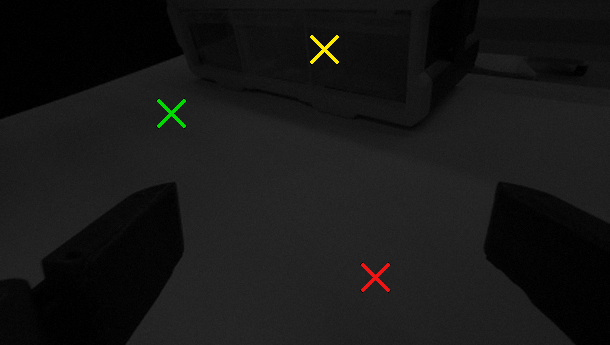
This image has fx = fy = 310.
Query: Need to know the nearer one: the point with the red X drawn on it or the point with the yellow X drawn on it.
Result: point with the red X drawn on it
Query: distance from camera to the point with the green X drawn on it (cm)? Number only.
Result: 42.0
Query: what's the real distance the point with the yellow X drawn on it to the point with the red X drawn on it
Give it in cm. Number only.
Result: 24.4
